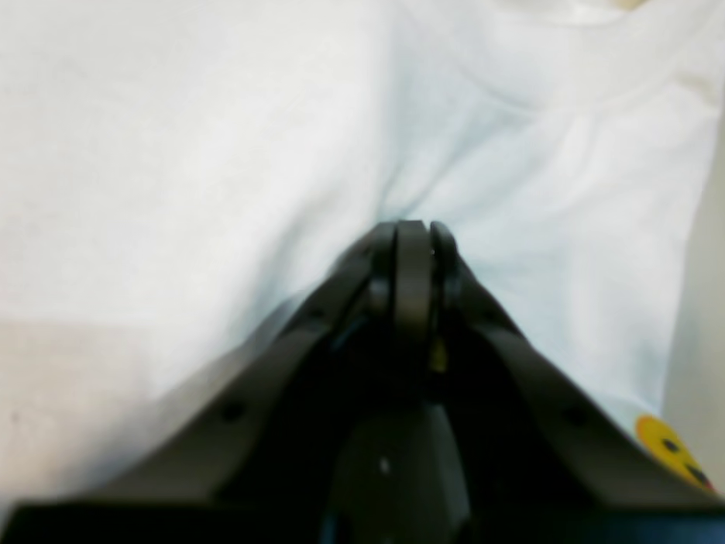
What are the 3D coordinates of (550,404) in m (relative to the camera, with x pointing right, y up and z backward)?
(0.029, -0.021, -0.063)

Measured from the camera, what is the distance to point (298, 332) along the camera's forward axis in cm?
8.4

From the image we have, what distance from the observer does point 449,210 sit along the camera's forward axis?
12.9 centimetres

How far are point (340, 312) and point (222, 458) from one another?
3.7 centimetres

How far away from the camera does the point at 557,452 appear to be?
0.179 ft

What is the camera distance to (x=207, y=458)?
0.190 ft

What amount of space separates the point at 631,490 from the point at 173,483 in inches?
2.21

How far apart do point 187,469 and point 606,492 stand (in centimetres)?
5.2

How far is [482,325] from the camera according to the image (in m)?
0.083

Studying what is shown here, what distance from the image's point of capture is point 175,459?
0.191 feet

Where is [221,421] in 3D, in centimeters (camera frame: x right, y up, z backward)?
(-2.0, -2.2, -6.4)

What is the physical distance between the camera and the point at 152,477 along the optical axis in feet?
0.182

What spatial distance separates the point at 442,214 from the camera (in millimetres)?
129

